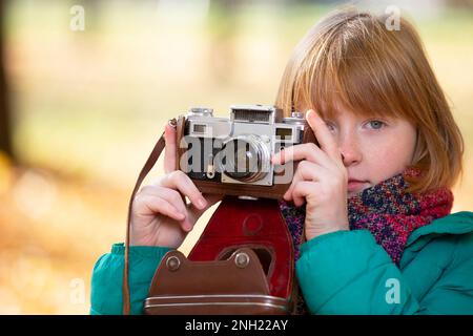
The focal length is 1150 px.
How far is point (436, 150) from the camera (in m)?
1.33
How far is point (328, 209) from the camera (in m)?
1.22
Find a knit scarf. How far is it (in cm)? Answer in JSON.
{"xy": [383, 212], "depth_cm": 129.3}
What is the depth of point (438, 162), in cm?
133.2
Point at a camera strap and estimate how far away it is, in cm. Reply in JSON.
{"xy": [137, 188], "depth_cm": 127.0}
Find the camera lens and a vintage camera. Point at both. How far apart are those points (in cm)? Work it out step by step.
Camera lens: at (246, 159), depth: about 121.8 cm
Vintage camera: at (239, 149), depth: about 121.8 cm
Offset in the image plane: about 1.3 cm
Depth offset = 121.8 - 121.8 = 0.0 cm
Distance = sqrt(offset in the image plane^2 + depth offset^2) = sqrt(1.3^2 + 0.0^2) = 1.3 cm
